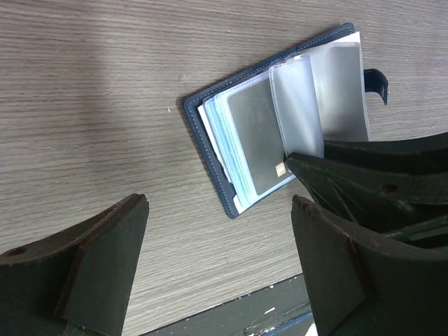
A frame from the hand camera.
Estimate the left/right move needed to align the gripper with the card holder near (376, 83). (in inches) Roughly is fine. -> right by 5 inches
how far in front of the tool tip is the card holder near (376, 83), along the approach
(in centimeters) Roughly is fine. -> 13 centimeters
